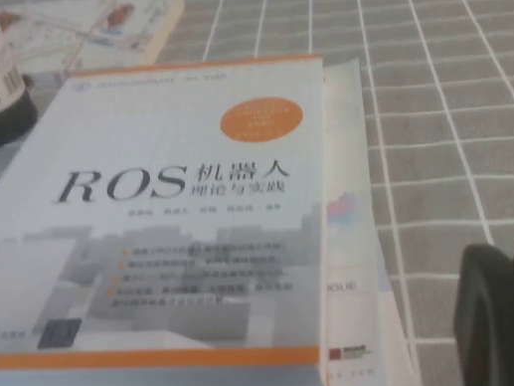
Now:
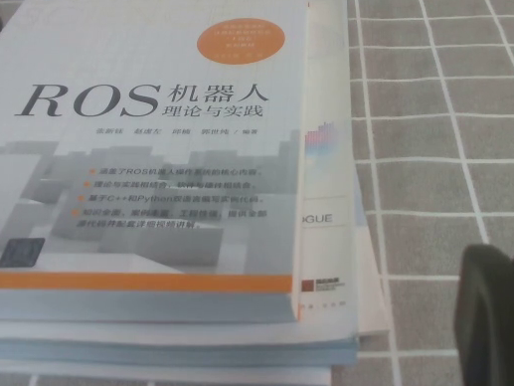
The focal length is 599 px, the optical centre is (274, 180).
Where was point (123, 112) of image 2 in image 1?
[153, 194]
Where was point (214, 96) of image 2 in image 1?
[238, 174]
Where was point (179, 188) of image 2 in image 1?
[207, 265]
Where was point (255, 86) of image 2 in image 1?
[276, 162]
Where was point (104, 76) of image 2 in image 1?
[134, 160]
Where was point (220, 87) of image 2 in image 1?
[243, 164]
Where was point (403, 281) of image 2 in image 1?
[430, 344]
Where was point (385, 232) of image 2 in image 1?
[410, 297]
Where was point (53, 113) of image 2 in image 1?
[87, 199]
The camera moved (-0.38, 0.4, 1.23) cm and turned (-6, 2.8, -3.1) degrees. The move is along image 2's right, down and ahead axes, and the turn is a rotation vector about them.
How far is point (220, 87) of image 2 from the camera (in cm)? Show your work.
In image 1: (243, 164)
Lens distortion: small
Without the rotation = (243, 164) rotated by (6, -2.8, 3.1) degrees = (216, 98)
Disparity in y = 98 - 87 = 11 px
Pixels from centre = 98 - 180 = -82 px
Depth = (focal length × move down - pixels from centre × move ahead) / disparity = (599 × 0.4 - (-82) × 1.23) / 11 = (239.6 - (-100.86)) / 11 = 340.46 / 11 = 31.0 cm
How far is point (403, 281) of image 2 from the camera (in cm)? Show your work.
In image 1: (430, 344)
Lens distortion: small
Without the rotation = (430, 344) rotated by (6, -2.8, 3.1) degrees = (389, 284)
Disparity in x = 389 - 403 = -14 px
Pixels from centre = 389 - 274 = 115 px
Depth = (focal length × move right - pixels from centre × move ahead) / disparity = (599 × (-0.38) - 115 × 1.23) / (-14) = (-227.62 - 141.45) / (-14) = -369.07 / (-14) = 26.4 cm
